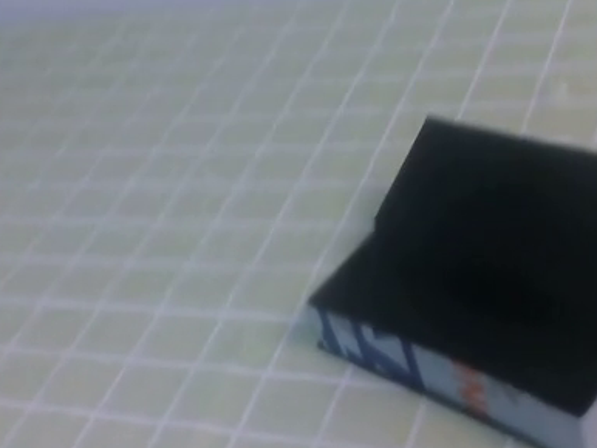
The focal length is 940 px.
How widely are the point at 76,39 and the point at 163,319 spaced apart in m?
0.43

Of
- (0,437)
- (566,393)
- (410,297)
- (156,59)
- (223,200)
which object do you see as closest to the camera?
(566,393)

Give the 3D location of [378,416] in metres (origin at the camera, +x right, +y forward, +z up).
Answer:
(0.039, 0.450, -0.094)

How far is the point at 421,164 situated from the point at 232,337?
0.14m

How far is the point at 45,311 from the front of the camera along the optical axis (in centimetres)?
59.8

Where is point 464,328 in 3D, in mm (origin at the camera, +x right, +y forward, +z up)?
(77, 429, -48)

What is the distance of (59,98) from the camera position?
2.678ft

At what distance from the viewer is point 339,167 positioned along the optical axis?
0.62 m

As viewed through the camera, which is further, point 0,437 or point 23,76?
point 23,76

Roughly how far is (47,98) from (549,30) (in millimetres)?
420

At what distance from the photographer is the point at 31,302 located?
609 mm

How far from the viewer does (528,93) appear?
618mm

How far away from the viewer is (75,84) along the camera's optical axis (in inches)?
32.56

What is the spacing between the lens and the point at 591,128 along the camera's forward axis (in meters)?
0.57

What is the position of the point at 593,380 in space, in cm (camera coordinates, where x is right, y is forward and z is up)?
(12.4, 38.6, -6.6)

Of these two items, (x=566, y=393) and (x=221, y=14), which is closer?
(x=566, y=393)

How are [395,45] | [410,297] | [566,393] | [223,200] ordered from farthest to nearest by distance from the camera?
1. [395,45]
2. [223,200]
3. [410,297]
4. [566,393]

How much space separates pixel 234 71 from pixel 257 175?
15.1cm

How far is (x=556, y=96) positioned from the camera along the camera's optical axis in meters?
0.61

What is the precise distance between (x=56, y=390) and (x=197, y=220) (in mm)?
148

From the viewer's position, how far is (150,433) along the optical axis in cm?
48.9

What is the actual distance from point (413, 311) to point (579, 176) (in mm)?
103

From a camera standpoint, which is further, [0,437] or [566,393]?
[0,437]
